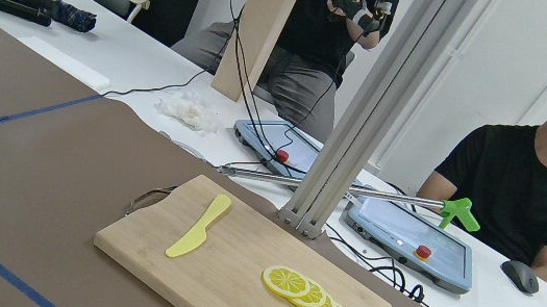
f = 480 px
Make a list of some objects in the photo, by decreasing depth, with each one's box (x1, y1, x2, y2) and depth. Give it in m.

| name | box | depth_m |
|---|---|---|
| black computer mouse | [501, 260, 539, 293] | 1.204 |
| crumpled white plastic | [156, 92, 219, 132] | 1.125 |
| blue tablet device | [234, 120, 321, 179] | 1.119 |
| blue tablet device | [342, 198, 472, 293] | 1.077 |
| yellow knife | [166, 194, 231, 257] | 0.586 |
| yellow lemon slice | [262, 265, 310, 299] | 0.585 |

